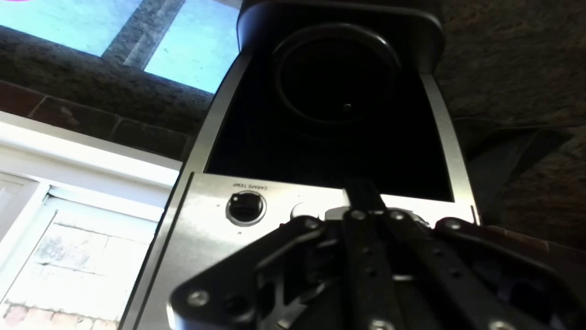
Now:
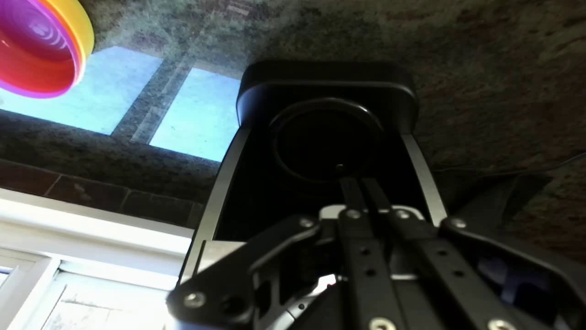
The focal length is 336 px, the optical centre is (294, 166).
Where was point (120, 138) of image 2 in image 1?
[108, 58]
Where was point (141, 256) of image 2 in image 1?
[133, 187]
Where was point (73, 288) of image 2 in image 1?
[64, 214]
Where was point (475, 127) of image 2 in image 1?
[502, 72]
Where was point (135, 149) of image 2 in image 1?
[125, 72]
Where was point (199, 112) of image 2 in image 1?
[195, 33]
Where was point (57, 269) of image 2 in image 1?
[47, 194]
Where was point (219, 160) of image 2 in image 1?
[214, 90]
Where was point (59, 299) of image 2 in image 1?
[50, 223]
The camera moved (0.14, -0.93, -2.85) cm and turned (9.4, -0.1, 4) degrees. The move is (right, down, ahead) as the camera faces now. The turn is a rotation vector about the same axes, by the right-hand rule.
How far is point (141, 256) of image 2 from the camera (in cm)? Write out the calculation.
Match in image 1: (133, 187)
Lens distortion: small
Without the rotation = (133, 187) rotated by (-9.4, 0.1, -4) degrees = (133, 255)
Parallax in x = 133 - 141 = -8 px, too small to triangulate
Depth ≈ 50.4 cm
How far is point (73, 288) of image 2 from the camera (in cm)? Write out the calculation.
Match in image 1: (64, 214)
Lens distortion: small
Without the rotation = (64, 214) rotated by (-9.4, 0.1, -4) degrees = (61, 289)
Parallax in x = 61 - 73 = -12 px
Pixels from centre = 61 - 294 = -233 px
Depth = (focal length * move right - pixels from centre * move ahead) / parallax = (336 * 0.14 - (-233) * (-2.85)) / (-12) = (47.04 - 664.05) / (-12) = -617.01 / (-12) = 51.4 cm
